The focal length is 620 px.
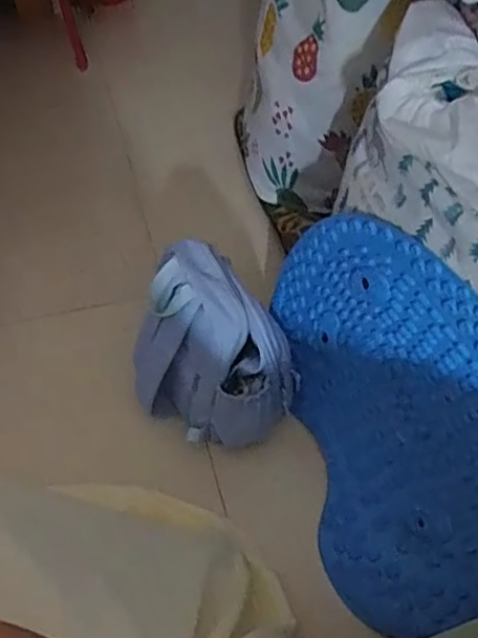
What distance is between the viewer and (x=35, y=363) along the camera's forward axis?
1.403m

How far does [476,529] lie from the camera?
84.5 cm

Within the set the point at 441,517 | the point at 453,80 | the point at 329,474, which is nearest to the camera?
the point at 453,80

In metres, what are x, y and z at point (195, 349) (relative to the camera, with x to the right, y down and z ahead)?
(-0.068, 0.049, 0.973)

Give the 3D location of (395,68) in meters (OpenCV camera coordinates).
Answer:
(0.202, -0.322, 0.838)

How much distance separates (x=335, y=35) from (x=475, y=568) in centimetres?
85.4

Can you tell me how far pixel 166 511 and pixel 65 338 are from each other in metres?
0.557

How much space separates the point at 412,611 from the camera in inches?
35.17

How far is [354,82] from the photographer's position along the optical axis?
3.574 ft

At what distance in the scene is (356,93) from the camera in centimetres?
110.9

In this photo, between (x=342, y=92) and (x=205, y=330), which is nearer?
(x=205, y=330)

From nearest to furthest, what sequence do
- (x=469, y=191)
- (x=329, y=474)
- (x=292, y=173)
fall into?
(x=469, y=191) < (x=329, y=474) < (x=292, y=173)

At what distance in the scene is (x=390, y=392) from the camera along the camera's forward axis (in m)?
0.947

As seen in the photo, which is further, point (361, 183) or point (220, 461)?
point (220, 461)

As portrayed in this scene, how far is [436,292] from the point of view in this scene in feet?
2.636

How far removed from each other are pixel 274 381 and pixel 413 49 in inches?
19.44

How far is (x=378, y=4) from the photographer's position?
99.3 centimetres

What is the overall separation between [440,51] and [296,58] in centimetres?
41.6

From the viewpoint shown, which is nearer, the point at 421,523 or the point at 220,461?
the point at 421,523

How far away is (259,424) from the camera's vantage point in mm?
1035

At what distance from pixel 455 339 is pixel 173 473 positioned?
57.5 cm

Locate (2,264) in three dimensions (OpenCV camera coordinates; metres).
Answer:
(-0.576, -0.131, 1.503)

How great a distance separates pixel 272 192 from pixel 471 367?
776 millimetres
